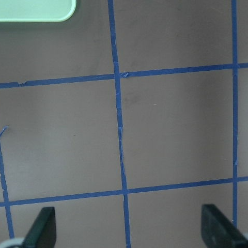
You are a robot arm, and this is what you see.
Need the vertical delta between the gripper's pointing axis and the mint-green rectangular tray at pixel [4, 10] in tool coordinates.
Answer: up 9.2 inches
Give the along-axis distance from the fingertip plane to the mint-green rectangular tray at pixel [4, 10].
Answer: 11.6 inches
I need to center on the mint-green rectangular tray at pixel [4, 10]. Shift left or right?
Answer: left
